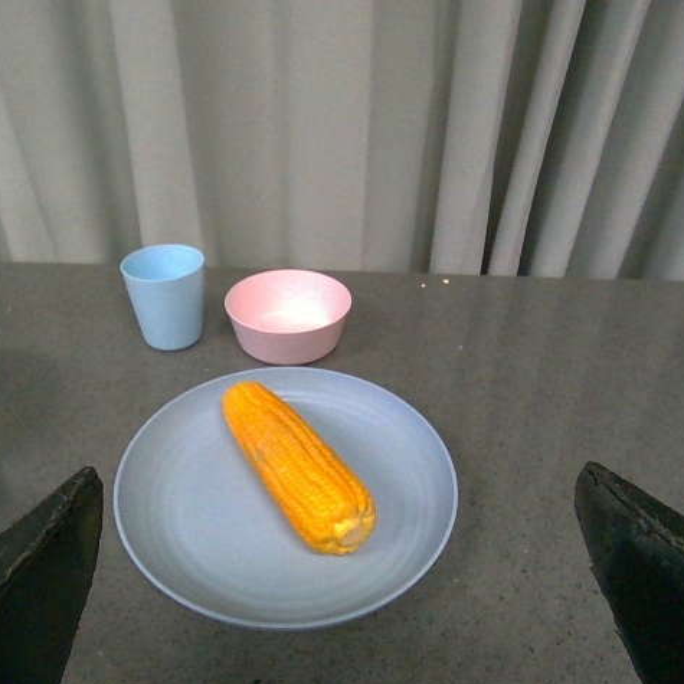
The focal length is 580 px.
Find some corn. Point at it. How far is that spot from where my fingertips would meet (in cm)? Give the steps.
Where the fingertips would meet: pixel (334, 481), depth ≈ 10.0 cm
Corn: pixel (297, 465), depth ≈ 35.9 cm
Forward = object depth - fingertip depth = 35.9 - 10.0 = 25.9 cm
Right of the fingertips ≈ -0.3 cm
Down from the fingertips ≈ 4.9 cm
Total distance = √(forward² + right² + down²) = √(25.9² + (-0.3)² + 4.9²) = 26.4 cm
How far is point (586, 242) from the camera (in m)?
0.681
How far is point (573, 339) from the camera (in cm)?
58.0
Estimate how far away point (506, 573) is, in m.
0.351
